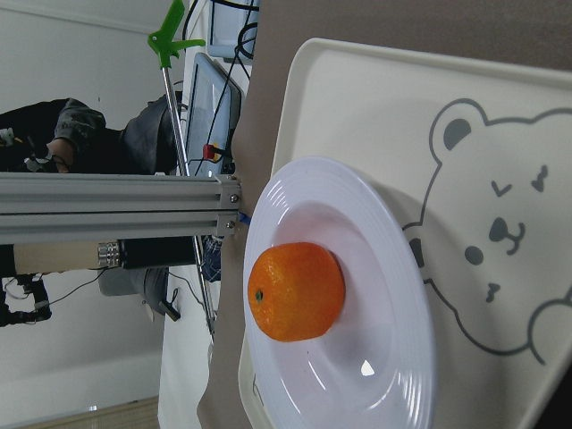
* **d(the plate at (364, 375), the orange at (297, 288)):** 2.9 inches
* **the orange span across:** 2.7 inches
